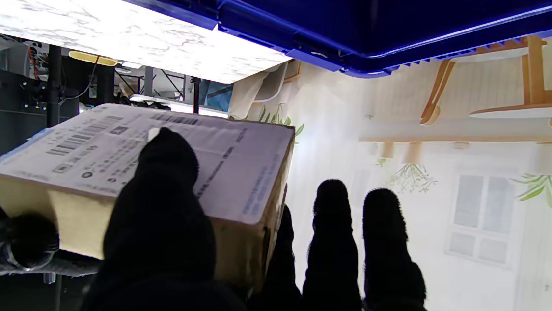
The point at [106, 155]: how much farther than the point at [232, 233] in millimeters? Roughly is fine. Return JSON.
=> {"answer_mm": 34}
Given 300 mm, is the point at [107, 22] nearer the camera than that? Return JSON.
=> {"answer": false}
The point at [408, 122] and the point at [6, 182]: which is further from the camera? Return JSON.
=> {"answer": "point at [408, 122]"}
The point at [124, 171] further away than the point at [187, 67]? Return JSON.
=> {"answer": false}
